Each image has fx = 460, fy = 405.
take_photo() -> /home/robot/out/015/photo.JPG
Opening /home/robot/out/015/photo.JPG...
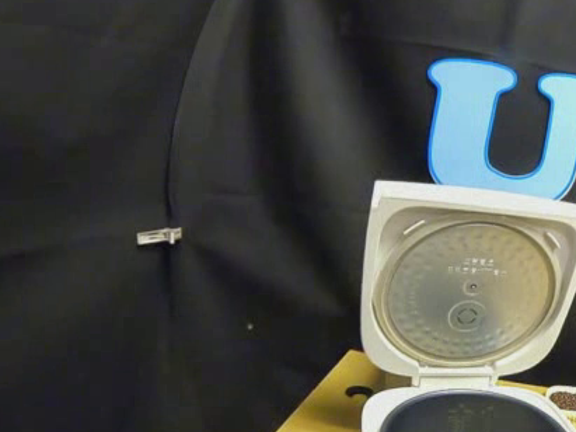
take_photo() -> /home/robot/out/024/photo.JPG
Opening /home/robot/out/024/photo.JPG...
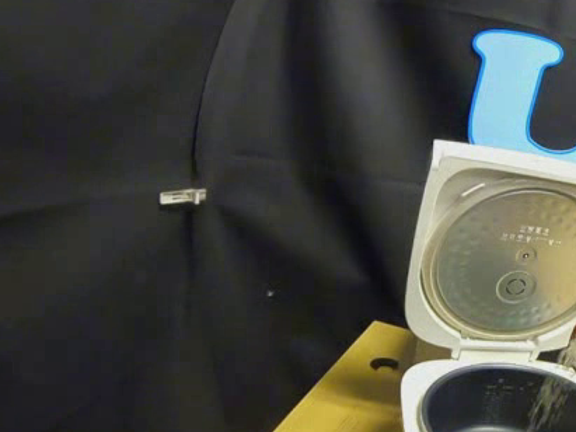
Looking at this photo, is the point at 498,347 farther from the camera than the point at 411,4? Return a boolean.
false

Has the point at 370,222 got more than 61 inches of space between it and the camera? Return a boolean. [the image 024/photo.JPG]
false

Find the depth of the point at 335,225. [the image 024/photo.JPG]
34.5 inches

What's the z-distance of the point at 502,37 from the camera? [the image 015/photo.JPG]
27.6 inches

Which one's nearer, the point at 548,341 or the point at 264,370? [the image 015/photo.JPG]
the point at 548,341

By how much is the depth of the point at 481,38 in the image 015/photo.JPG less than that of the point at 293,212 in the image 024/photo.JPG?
7.3 inches

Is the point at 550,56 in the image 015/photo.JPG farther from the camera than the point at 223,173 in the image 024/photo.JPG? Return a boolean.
false

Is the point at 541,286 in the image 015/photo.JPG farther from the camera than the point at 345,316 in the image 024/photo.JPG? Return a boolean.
false

